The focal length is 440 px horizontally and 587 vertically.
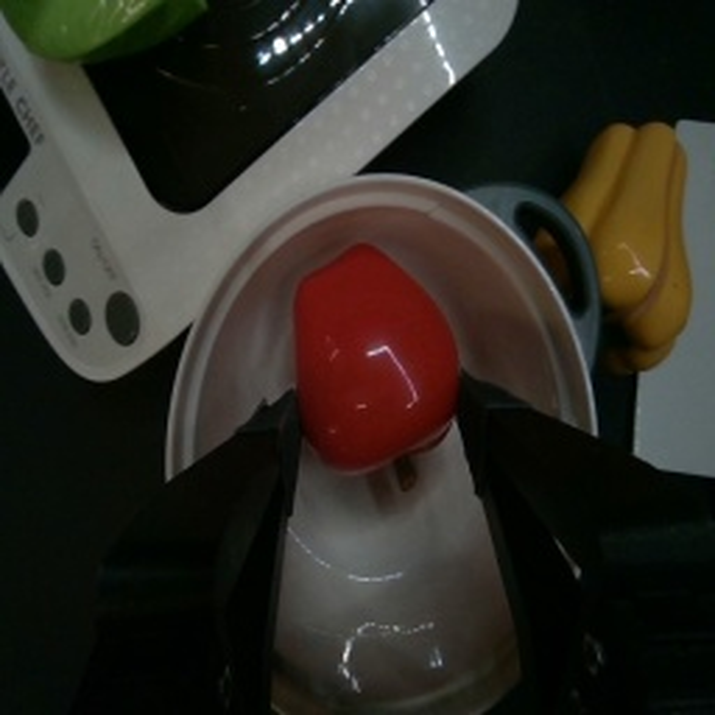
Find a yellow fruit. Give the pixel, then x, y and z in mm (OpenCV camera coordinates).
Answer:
(640,238), at (92, -29, 143)

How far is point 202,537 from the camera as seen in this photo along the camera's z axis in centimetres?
7.4

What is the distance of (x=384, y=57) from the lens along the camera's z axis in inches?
5.39

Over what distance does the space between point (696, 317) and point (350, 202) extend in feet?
0.484

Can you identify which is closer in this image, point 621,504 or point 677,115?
point 621,504

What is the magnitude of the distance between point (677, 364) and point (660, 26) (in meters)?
0.103

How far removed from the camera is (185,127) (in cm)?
13.5

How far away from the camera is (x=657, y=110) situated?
0.577 ft

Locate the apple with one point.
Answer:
(378,350)

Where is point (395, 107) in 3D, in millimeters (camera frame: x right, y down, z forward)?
(11, -58, 137)

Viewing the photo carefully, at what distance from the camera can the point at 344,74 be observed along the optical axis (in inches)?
5.38

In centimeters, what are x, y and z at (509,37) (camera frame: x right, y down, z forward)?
(6.0, -9.5, 17.3)

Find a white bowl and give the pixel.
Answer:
(224, 308)

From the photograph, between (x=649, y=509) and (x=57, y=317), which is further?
(x=57, y=317)

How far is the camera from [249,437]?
11.0cm

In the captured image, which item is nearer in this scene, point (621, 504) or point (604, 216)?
point (621, 504)

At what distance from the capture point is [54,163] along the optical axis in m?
0.134

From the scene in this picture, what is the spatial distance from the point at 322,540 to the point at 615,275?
0.121 metres

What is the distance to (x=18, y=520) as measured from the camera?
0.544 ft

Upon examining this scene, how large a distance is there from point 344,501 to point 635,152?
14.0cm
